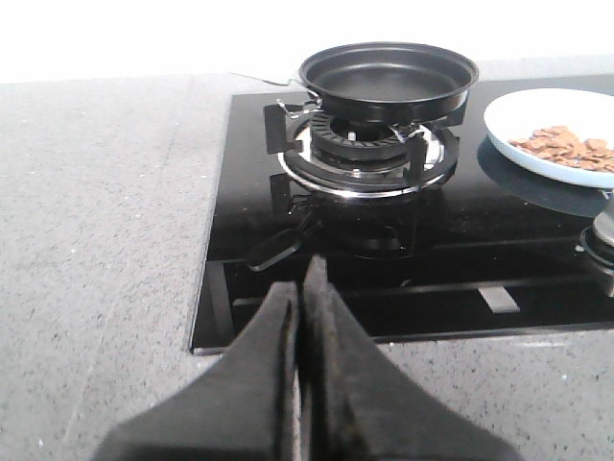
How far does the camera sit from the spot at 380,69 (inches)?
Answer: 20 inches
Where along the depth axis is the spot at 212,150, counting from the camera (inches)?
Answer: 20 inches
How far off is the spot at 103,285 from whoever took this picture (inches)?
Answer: 14 inches
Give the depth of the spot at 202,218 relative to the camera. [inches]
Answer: 16 inches
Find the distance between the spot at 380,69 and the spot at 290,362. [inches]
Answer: 18 inches
